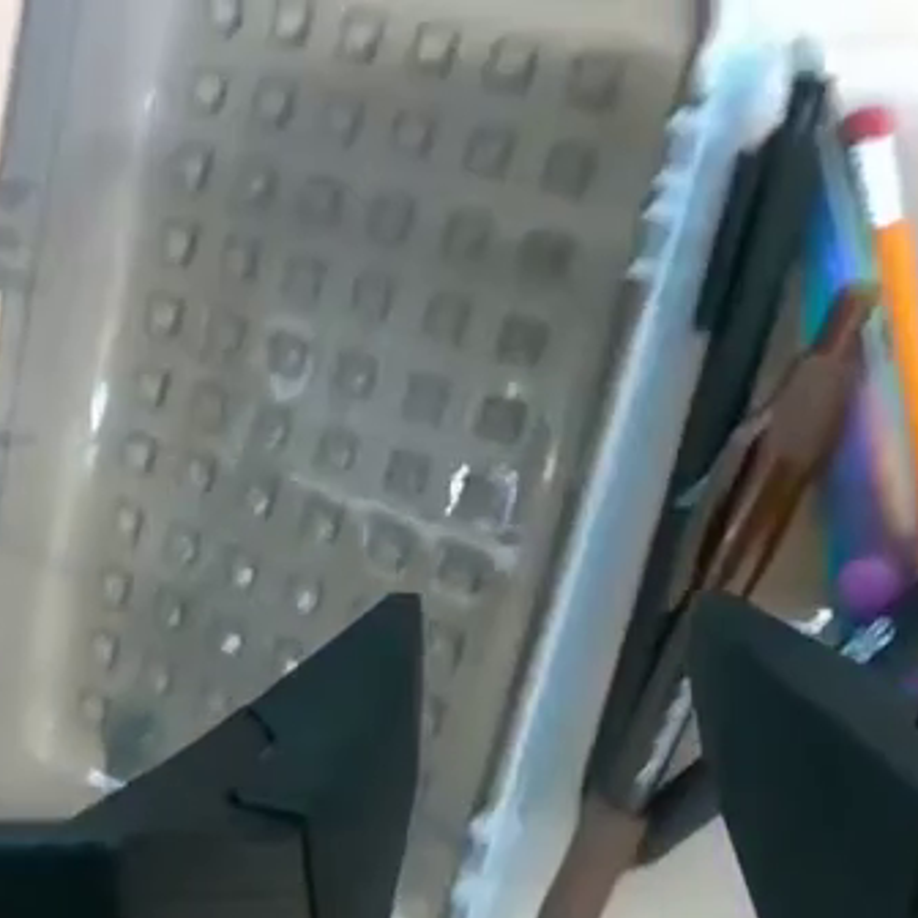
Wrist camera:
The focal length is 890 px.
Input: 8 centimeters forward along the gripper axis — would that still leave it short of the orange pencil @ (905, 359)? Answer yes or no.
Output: No.
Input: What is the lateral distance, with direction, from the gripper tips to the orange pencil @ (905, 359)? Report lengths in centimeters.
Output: Right 5.9 centimeters.
